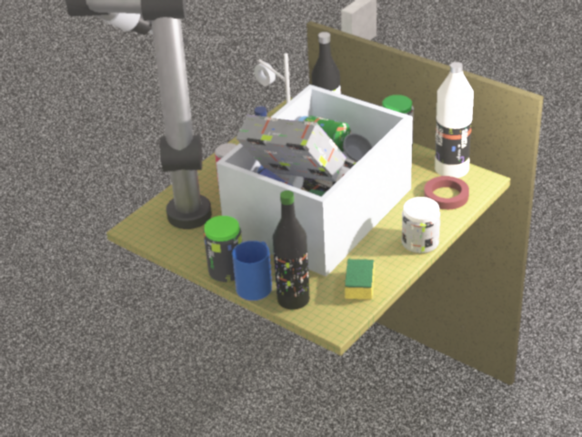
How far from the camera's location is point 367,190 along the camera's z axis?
2.758 m

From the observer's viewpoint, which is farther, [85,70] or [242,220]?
[85,70]

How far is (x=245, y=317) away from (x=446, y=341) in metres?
0.685

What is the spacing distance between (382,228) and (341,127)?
0.271m

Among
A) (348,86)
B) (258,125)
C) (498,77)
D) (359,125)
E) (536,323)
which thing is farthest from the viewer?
(498,77)

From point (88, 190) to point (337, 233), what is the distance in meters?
2.010

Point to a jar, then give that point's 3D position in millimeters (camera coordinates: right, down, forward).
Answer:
[221, 247], at (-159, 66, 2644)

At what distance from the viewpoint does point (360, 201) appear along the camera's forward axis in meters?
2.743

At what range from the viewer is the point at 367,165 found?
8.900 ft

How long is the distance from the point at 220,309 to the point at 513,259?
1.093 metres

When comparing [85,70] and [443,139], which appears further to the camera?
[85,70]

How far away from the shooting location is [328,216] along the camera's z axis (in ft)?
8.615

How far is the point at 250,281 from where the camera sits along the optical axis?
8.618 feet

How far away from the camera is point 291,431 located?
3.475 meters

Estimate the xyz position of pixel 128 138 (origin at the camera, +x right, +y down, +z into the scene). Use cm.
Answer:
(-66.9, -32.8, 475.9)

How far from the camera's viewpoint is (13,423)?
11.654ft

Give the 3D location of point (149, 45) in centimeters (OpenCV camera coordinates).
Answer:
(-65.7, -80.5, 536.5)

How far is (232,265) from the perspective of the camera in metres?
2.684
